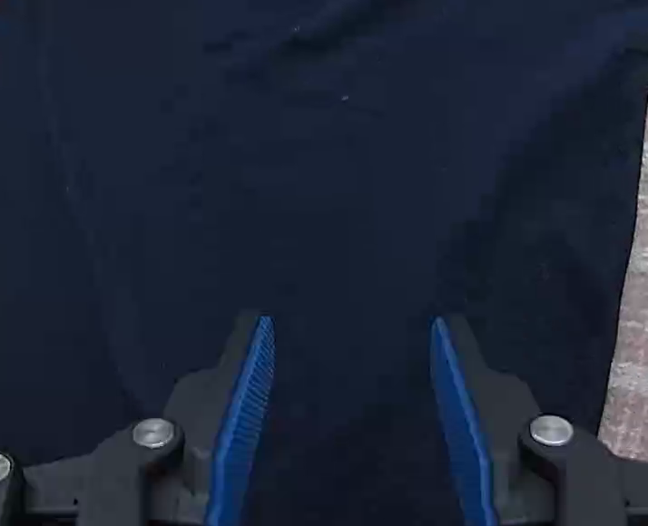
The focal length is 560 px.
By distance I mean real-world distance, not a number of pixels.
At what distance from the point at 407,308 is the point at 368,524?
0.242 feet

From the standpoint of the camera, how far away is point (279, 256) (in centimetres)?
21.0

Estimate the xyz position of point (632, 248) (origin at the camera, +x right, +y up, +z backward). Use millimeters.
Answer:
(93, 2, -151)

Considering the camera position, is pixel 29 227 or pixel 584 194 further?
pixel 29 227

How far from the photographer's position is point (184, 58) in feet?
0.87

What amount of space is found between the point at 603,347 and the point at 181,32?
0.818ft

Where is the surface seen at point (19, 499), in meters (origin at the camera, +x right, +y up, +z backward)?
(-0.045, -0.037, -0.069)

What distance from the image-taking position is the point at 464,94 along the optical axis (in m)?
0.19

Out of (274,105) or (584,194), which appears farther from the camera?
(274,105)

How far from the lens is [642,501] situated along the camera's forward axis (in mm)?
67

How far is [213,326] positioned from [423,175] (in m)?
0.10

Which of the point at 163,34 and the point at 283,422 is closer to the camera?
the point at 283,422

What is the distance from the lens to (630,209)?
0.15 meters

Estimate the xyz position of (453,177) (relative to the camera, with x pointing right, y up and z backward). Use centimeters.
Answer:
(4.3, 2.8, -18.3)

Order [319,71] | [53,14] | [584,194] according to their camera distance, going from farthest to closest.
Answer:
[53,14]
[319,71]
[584,194]

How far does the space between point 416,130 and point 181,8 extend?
167 mm

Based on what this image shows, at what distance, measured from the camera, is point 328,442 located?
182 mm

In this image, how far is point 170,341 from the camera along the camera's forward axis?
220mm

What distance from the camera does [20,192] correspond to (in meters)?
0.29

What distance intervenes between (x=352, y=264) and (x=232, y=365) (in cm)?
10.2

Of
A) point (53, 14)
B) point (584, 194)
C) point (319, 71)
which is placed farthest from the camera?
point (53, 14)

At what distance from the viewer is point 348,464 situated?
17.8cm

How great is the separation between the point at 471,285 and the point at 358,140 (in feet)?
0.24
